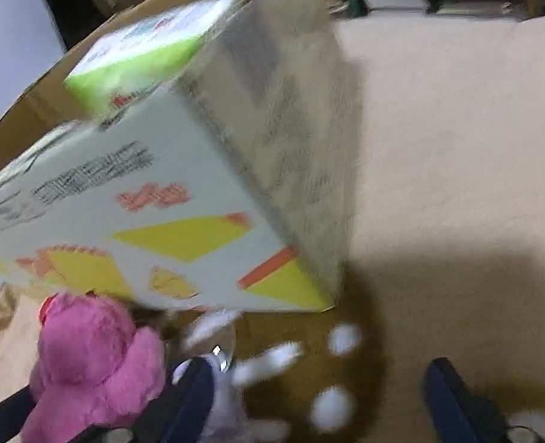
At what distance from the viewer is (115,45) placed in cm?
9.6

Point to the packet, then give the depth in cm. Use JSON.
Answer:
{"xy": [225, 409], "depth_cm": 13.6}

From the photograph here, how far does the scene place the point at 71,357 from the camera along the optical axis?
0.403 ft

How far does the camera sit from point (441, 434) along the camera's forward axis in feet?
0.259

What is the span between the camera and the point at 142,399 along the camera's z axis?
4.82 inches

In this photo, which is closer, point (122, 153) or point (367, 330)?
point (122, 153)

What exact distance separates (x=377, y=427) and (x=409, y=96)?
184 millimetres

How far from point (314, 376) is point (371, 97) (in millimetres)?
171

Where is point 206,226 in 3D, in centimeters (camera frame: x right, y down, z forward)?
(-1.9, 0.1, 10.7)

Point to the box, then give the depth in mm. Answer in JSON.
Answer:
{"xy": [178, 205], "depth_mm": 100}

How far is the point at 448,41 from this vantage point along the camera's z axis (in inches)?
9.10

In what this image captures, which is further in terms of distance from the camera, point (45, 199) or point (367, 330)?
point (367, 330)

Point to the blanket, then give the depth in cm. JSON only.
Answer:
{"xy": [530, 169], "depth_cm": 14.4}

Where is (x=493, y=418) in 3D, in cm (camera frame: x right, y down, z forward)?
(5.2, 4.6, 6.7)

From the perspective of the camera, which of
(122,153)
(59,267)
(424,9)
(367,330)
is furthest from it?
(424,9)

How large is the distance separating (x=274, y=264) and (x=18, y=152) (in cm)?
25.0

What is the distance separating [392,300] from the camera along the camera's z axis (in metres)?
0.140

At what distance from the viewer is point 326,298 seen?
13.9 cm

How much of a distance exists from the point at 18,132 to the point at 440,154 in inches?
11.89

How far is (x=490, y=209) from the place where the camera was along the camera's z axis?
14.3 cm

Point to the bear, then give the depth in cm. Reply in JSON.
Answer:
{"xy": [94, 367], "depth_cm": 12.2}
